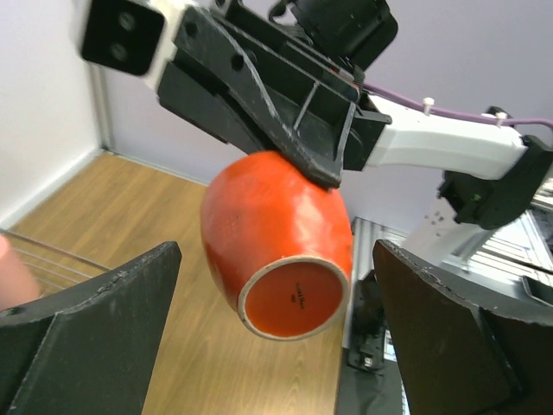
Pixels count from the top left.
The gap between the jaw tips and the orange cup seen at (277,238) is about 3.9 centimeters.
